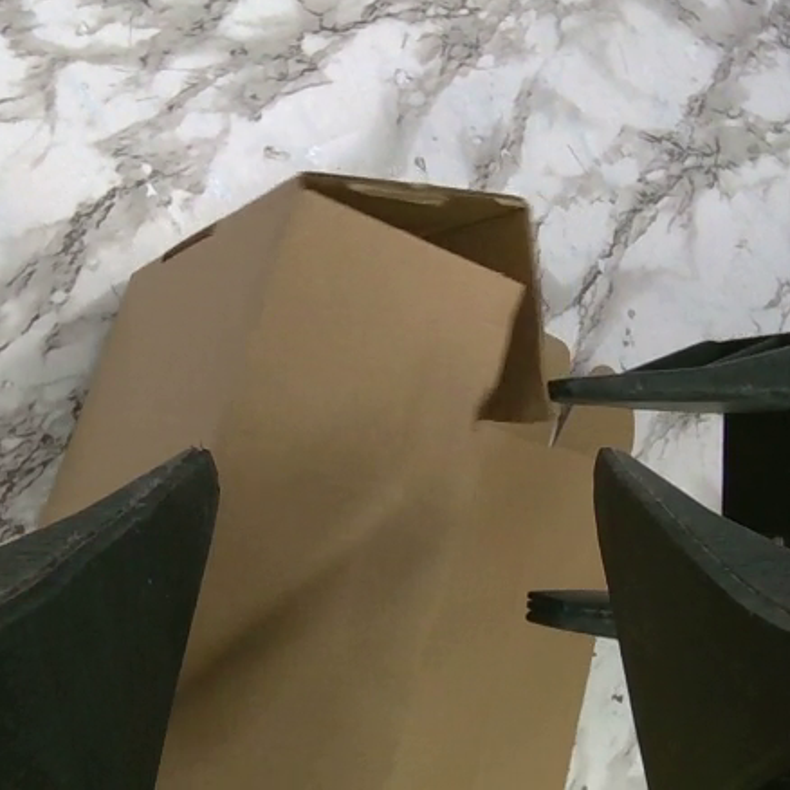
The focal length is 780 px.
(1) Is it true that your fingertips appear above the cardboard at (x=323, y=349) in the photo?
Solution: No.
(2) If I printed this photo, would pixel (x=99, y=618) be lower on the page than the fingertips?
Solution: Yes.
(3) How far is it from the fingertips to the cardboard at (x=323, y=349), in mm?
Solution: 38 mm away.
